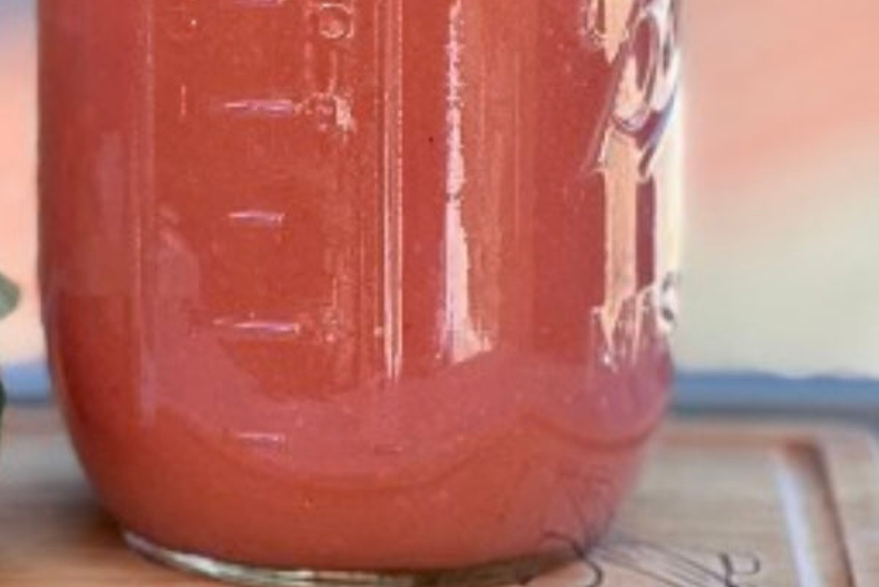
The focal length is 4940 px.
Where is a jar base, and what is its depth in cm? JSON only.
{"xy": [349, 574], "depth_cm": 61.2}
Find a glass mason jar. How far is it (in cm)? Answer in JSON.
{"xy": [357, 25], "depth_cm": 60.0}
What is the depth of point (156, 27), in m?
0.609
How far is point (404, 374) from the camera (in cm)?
60.4
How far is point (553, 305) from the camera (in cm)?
60.8
